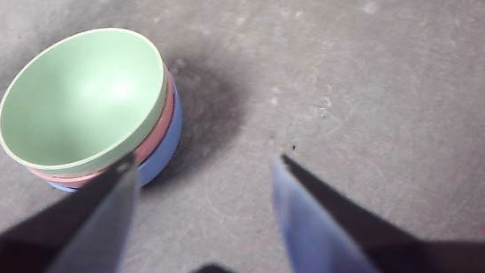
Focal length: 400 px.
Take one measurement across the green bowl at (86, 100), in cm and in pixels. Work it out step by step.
Physical span ~ 14.3 cm
Edges: (7, 153), (159, 53)
Span in pixels = sqrt((159 - 7)**2 + (153 - 53)**2) = 182 px
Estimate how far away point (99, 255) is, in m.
0.095
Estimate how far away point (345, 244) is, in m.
0.081
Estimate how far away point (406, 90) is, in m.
0.368
